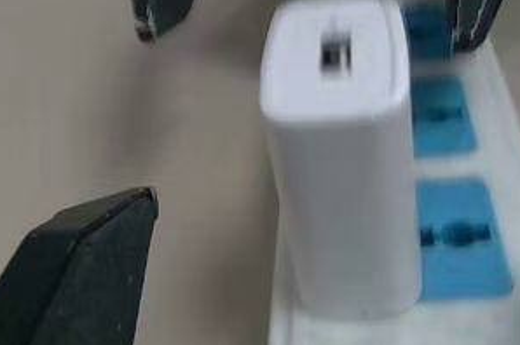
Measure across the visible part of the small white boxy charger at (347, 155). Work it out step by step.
Real size ≈ 2.2 cm
Edge pixels: (270, 160), (412, 152)
Apparent size = √((412 - 270)² + (160 - 152)²) = 142 px
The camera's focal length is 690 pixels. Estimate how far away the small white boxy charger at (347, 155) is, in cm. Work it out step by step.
Depth = focal length · real size / apparent size = 690 · 2.2 / 142 = 10.7 cm
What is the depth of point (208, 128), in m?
0.229
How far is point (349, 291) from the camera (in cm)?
11.9
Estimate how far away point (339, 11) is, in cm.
11.9
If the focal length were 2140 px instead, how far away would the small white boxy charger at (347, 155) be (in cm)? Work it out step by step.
Depth = focal length · real size / apparent size = 2140 · 2.2 / 142 = 33.2 cm
